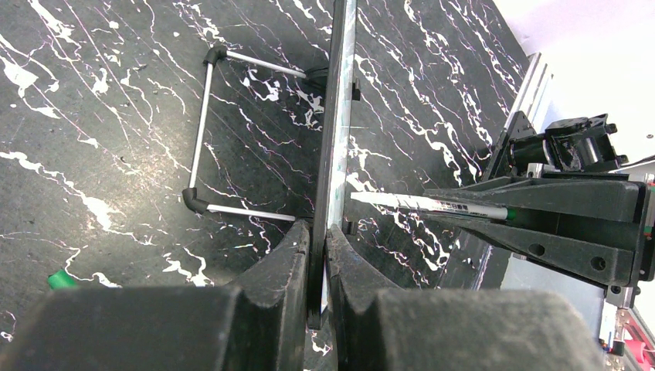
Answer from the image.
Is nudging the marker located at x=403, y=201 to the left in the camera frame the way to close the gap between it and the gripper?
Yes
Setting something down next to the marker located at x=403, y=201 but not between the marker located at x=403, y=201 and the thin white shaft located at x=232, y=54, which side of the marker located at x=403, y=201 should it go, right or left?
Right
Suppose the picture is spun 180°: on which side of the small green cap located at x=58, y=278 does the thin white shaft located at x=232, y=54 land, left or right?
Left
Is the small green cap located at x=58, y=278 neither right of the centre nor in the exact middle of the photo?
Yes
